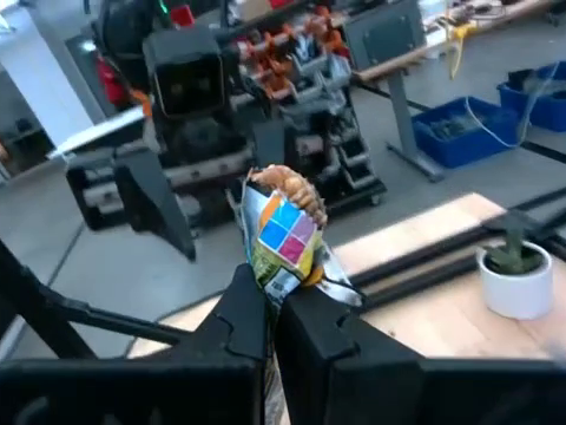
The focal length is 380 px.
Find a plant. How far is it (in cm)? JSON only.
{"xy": [512, 259], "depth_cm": 48.1}
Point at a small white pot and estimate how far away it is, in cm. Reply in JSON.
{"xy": [517, 294], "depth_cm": 47.3}
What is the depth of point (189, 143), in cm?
26.2
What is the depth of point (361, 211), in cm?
225.6
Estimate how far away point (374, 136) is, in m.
3.050
